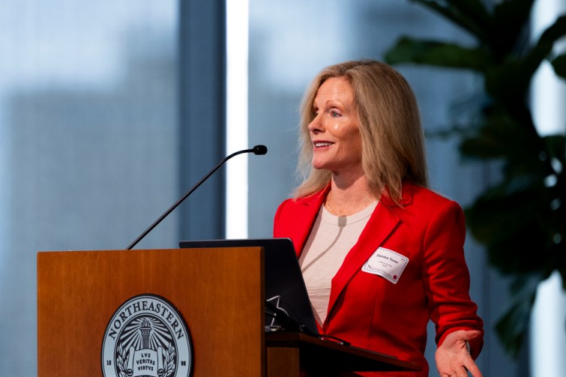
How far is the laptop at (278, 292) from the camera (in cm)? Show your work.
Opposite edges: (180, 242), (318, 334)
Physical span across the line of sight ≈ 37.0 cm
Span in the image = √((318 - 180)² + (334 - 242)²) = 166 px
Focal length ≈ 3500 px
Distance = focal length · physical span / span in the image = 3500 · 37.0 / 166 = 780.1 cm
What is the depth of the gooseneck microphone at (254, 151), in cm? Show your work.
Opposite edges: (126, 248), (267, 148)
Physical span across the line of sight ≈ 39.3 cm
Span in the image = √((267 - 126)² + (248 - 148)²) = 173 px
Distance = focal length · physical span / span in the image = 3500 · 39.3 / 173 = 795.1 cm
